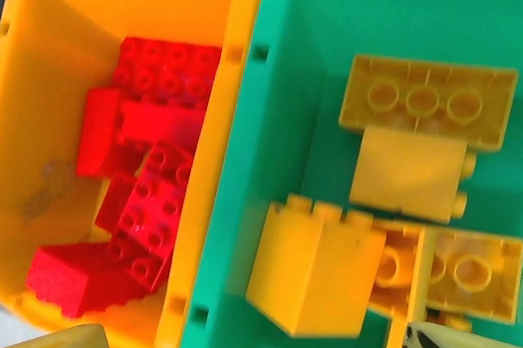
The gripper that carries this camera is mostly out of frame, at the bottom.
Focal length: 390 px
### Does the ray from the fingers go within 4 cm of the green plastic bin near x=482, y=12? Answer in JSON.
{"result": false}

